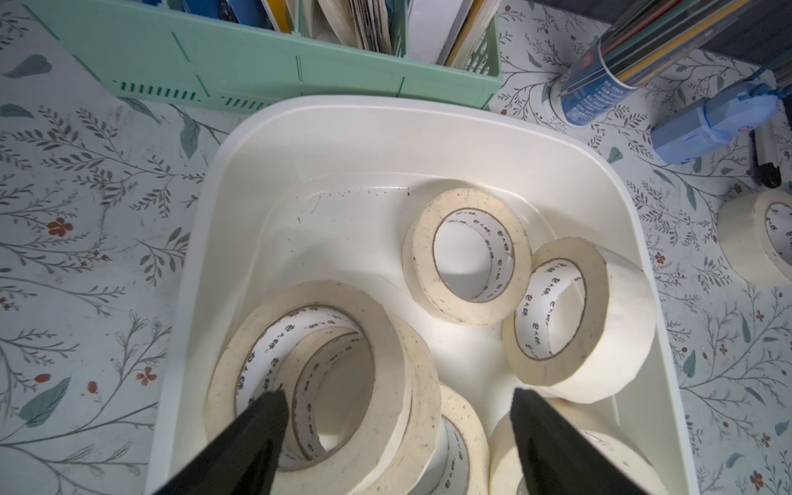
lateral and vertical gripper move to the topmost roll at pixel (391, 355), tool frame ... left by 0.002 m, down by 0.034 m
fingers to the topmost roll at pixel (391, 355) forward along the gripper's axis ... 0.052 m
